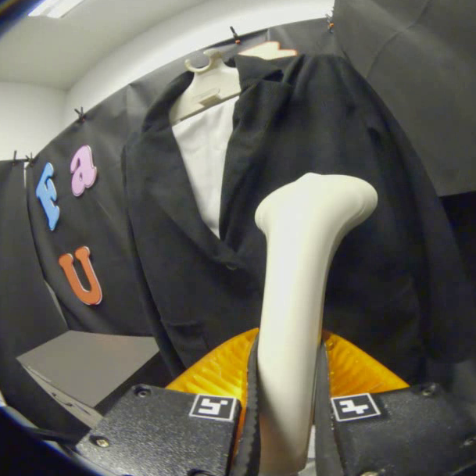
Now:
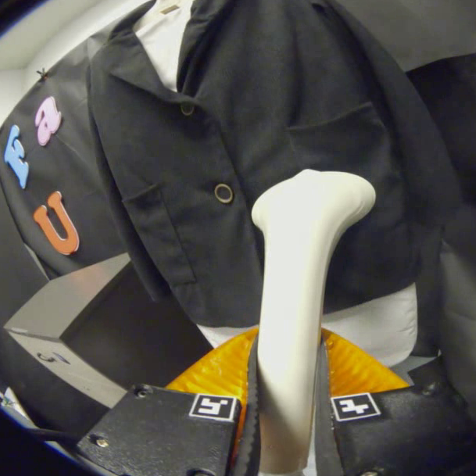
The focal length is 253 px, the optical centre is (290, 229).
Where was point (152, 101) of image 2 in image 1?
[193, 243]
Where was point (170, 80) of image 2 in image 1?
[211, 219]
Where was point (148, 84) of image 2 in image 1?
[188, 228]
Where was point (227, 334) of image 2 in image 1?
hidden
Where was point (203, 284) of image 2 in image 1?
hidden
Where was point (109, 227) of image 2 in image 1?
[133, 295]
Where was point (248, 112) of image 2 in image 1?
hidden
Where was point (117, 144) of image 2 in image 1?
[154, 271]
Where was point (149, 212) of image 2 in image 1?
[188, 345]
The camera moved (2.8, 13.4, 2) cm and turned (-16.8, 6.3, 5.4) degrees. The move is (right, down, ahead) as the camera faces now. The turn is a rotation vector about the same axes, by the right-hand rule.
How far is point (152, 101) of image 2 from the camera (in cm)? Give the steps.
Match in image 1: (193, 243)
Lens distortion: too large to triangulate
Depth ≈ 23.7 cm
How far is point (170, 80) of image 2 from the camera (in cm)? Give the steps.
Match in image 1: (211, 219)
Lens distortion: too large to triangulate
Depth ≈ 23.7 cm
